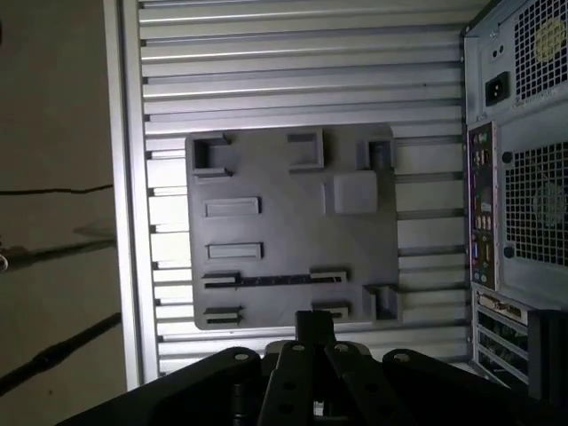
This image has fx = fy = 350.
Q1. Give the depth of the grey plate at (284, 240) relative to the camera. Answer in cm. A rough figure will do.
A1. 37 cm.

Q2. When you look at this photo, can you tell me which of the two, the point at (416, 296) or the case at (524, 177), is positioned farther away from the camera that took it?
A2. The point at (416, 296).

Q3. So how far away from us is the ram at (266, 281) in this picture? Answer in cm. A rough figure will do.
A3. 37 cm.

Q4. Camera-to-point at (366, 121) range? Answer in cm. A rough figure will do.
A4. 37 cm.

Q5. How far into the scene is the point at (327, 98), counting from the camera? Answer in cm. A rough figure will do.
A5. 37 cm.

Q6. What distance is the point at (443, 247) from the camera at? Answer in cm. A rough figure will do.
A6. 37 cm.

